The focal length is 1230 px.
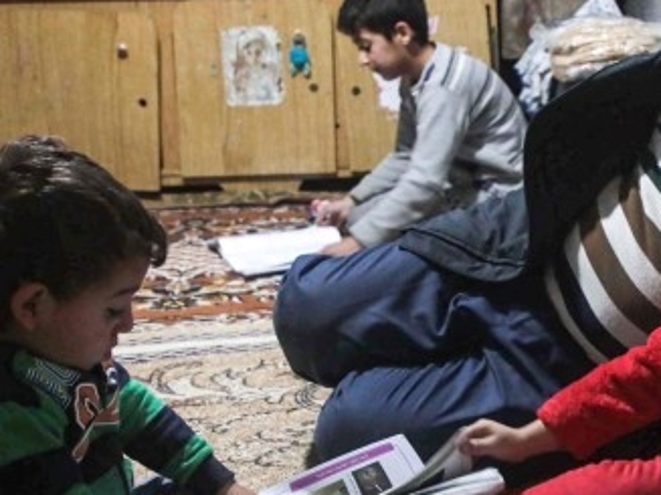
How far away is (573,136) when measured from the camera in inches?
61.2

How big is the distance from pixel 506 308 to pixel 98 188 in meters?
0.65

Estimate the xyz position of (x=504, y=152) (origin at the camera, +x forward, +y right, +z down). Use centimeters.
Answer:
(279, 40, -22)

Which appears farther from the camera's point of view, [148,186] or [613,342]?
[148,186]

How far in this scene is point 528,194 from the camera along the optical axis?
1.59 meters

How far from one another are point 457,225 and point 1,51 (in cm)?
269

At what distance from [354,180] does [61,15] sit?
1049 millimetres

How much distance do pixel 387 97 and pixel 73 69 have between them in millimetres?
995

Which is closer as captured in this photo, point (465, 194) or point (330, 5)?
point (465, 194)

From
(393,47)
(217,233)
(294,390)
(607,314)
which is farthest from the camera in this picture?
(217,233)

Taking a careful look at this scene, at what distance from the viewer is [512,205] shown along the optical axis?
5.72ft

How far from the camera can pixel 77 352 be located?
1221 millimetres

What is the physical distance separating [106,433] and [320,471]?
26 centimetres

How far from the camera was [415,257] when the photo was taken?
5.67 ft

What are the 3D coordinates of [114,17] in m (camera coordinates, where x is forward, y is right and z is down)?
(4.07, -0.67, -0.72)

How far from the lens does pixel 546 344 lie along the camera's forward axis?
62.0 inches

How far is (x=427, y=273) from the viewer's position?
1.71 meters

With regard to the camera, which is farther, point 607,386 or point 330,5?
point 330,5

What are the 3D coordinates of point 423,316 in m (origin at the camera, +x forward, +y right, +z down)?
(1.68, 0.13, 0.09)

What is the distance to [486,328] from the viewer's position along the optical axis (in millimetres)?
1632

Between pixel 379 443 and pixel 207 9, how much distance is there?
9.20 ft

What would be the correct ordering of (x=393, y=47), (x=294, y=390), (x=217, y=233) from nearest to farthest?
(x=294, y=390)
(x=393, y=47)
(x=217, y=233)

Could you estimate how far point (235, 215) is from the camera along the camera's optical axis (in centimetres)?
388
